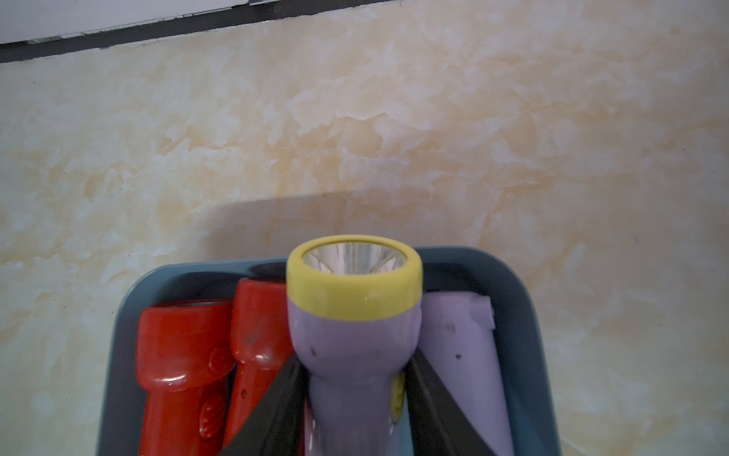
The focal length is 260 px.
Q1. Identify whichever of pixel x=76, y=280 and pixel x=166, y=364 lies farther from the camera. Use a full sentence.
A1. Between pixel x=76, y=280 and pixel x=166, y=364, the more distant from the lens is pixel x=76, y=280.

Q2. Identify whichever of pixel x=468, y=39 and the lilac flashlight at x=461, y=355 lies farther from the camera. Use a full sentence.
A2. Between pixel x=468, y=39 and the lilac flashlight at x=461, y=355, the more distant from the lens is pixel x=468, y=39.

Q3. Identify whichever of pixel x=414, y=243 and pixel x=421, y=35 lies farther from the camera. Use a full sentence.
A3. Between pixel x=414, y=243 and pixel x=421, y=35, the more distant from the lens is pixel x=421, y=35.

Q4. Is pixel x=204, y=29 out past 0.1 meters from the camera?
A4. Yes.

